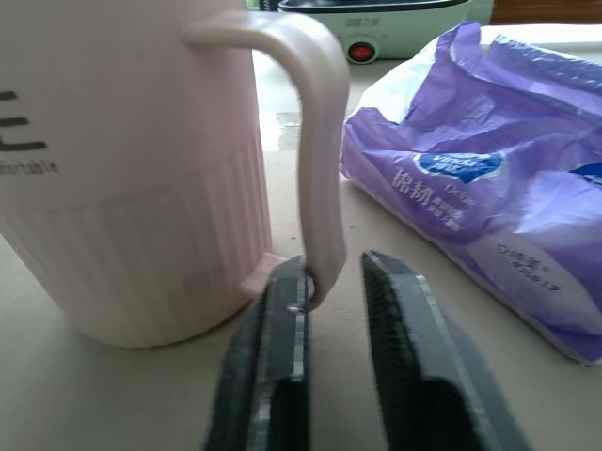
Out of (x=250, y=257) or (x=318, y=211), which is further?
(x=250, y=257)

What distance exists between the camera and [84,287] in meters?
0.10

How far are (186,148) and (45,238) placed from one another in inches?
1.52

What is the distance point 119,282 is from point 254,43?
6.7cm

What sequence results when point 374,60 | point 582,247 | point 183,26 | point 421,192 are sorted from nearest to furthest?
1. point 183,26
2. point 582,247
3. point 421,192
4. point 374,60

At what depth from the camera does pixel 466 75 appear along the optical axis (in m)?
0.17

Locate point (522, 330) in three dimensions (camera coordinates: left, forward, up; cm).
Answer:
(-6.9, 11.2, -3.2)

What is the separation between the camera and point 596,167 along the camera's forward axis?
0.13 m

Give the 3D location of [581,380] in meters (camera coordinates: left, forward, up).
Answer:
(-0.076, 0.098, -0.041)

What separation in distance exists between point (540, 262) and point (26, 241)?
0.13 metres

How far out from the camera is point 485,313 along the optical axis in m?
0.12

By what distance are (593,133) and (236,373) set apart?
5.79 inches

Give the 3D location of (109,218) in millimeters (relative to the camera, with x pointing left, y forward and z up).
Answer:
(41, 82, 2)

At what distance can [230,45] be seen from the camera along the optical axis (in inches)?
2.67

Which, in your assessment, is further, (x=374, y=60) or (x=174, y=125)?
(x=374, y=60)

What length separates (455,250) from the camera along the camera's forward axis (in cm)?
13.0

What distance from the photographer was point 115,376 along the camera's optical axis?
107mm

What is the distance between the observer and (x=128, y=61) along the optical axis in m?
0.07

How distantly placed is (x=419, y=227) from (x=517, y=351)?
0.177 feet

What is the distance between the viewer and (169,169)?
0.270ft

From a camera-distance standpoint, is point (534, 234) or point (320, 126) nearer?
point (320, 126)

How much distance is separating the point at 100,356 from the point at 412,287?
0.10 m

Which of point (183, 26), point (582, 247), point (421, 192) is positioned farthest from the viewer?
point (421, 192)
